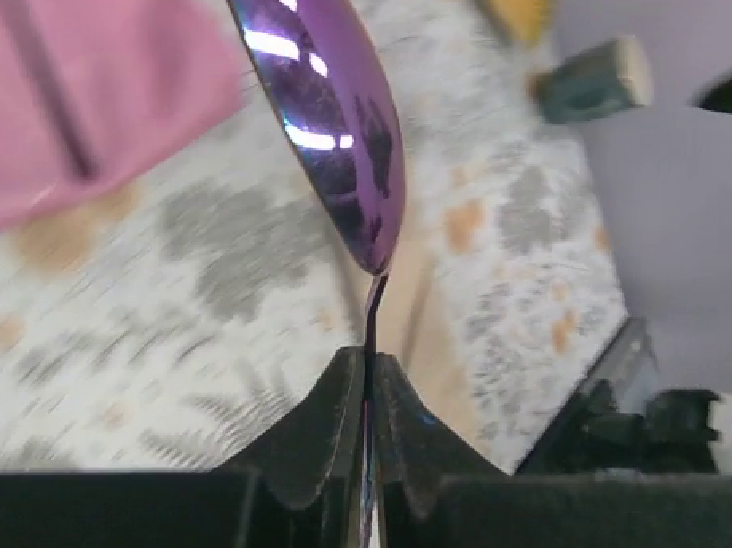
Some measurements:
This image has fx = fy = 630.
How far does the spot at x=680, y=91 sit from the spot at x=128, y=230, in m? They're about 0.746 meters apart.
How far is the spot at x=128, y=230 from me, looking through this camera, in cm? Around 33.6 centimeters.
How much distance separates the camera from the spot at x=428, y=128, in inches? 22.5 inches or so.
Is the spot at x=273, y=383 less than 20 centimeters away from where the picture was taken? No
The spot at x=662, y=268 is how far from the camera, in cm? 89.2 centimeters, roughly.
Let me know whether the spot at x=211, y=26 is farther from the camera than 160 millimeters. Yes
